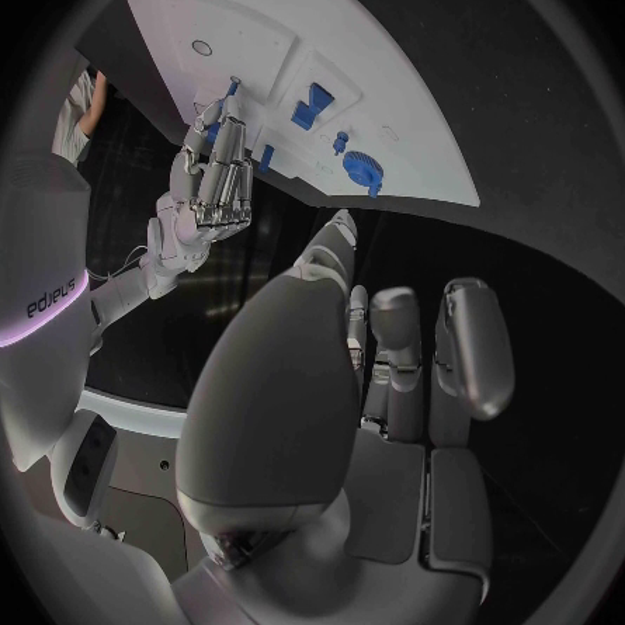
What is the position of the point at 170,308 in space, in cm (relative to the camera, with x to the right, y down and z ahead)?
(-72.8, -1.9, 83.2)

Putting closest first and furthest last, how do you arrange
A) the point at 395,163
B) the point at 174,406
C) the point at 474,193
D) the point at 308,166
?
the point at 474,193 → the point at 395,163 → the point at 308,166 → the point at 174,406

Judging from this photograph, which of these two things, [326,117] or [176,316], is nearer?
[326,117]

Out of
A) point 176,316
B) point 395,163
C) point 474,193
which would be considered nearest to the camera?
point 474,193

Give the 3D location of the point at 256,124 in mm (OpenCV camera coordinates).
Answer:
(-90, -232, 235)

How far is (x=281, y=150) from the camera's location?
0.971ft

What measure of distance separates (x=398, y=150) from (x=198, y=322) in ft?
3.503

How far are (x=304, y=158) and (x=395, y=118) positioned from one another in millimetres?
201

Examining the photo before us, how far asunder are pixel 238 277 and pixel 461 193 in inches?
38.92

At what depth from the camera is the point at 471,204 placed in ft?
0.573

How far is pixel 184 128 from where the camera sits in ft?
1.126

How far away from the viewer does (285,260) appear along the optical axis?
107.7cm

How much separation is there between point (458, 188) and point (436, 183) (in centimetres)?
3.0

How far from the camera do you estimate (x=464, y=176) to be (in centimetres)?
14.5

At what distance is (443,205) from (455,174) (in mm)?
96

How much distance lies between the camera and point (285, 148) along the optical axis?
28.1 cm

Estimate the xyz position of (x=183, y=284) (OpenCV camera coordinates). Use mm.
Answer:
(-642, -112, 828)

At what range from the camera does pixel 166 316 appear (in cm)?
83.4

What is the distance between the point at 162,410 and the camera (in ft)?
3.277

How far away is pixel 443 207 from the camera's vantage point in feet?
0.784

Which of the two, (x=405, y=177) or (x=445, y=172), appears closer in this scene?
(x=445, y=172)

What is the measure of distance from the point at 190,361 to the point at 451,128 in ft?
4.210

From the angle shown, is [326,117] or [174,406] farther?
[174,406]
